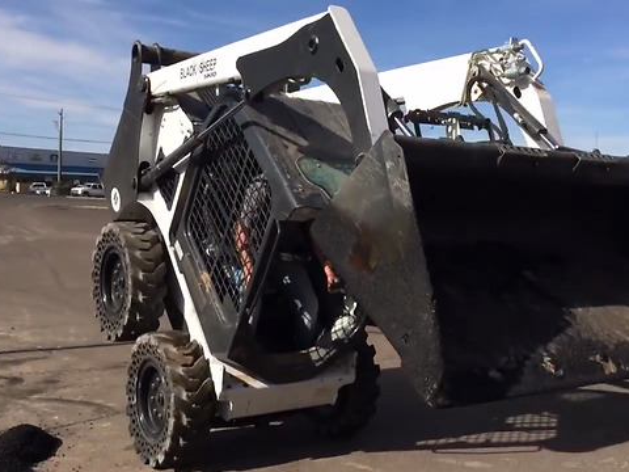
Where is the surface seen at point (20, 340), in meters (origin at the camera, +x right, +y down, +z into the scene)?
(-3.64, 1.29, 10.71)

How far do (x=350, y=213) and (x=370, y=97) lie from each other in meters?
0.73

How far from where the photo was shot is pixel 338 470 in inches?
234

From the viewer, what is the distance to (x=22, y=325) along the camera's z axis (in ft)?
38.5

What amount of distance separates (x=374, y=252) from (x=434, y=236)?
2.44 ft

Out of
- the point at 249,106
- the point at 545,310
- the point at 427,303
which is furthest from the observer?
the point at 249,106

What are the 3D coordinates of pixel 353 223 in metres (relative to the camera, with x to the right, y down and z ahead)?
(0.17, -0.06, 3.81)

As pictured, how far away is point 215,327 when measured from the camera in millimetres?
5495

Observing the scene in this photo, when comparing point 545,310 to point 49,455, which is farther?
point 49,455

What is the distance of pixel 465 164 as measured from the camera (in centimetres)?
399

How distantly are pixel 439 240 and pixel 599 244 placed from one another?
108 cm

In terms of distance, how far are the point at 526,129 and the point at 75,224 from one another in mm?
23300

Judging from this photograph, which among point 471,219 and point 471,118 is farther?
point 471,118

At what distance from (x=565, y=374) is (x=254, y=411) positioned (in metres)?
2.53

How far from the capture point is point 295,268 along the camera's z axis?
5.80m

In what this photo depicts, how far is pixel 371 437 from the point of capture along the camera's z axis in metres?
6.77

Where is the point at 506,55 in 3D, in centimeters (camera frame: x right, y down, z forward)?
(137, -128, 606)

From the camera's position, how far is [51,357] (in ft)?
31.9

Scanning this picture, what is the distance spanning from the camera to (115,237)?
625cm

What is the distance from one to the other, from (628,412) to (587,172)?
402 cm

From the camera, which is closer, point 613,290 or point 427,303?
point 427,303

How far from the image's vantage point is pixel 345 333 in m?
5.76

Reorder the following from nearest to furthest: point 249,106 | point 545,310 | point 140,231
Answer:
point 545,310
point 249,106
point 140,231
